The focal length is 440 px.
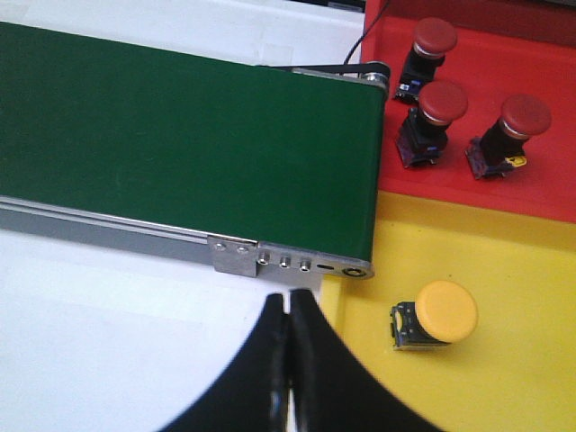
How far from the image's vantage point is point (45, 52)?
0.351 m

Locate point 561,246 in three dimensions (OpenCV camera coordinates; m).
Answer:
(0.230, 0.034, 0.373)

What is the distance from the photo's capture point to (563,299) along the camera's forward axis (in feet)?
1.173

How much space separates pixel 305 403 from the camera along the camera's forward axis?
7.2cm

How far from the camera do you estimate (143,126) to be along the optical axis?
1.071 ft

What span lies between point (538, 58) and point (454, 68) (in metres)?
0.096

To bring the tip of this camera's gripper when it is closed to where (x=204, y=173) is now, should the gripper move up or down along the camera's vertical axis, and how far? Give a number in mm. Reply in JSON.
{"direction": "up", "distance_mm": 55}

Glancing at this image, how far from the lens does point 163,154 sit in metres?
0.317

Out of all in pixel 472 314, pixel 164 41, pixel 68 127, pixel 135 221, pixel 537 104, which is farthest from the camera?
pixel 164 41

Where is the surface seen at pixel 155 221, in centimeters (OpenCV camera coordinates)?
(-8.6, 1.1, 29.4)

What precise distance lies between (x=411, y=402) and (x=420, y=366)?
0.085 feet

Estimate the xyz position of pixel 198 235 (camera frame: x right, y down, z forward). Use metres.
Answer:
(-0.058, 0.020, 0.296)

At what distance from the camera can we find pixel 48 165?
0.308 meters

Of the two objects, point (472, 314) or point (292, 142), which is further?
point (292, 142)

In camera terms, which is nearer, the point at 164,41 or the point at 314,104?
the point at 314,104

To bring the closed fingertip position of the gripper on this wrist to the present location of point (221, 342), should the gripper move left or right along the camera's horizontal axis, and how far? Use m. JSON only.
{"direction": "left", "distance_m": 0.050}

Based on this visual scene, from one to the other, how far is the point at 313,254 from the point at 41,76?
247mm

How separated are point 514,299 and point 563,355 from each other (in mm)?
51

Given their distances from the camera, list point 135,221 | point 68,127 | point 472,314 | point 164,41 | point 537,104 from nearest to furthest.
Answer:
point 472,314
point 135,221
point 68,127
point 537,104
point 164,41

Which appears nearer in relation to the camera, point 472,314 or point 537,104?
point 472,314

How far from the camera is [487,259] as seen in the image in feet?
1.208

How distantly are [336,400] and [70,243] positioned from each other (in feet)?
1.121

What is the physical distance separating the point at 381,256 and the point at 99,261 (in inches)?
8.90

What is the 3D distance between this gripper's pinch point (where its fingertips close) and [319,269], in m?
0.189

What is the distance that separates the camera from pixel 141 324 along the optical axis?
0.334m

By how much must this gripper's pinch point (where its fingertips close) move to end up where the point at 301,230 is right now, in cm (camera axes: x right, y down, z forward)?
(0.8, -1.5, 18.1)

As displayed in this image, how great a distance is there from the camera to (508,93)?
0.450 m
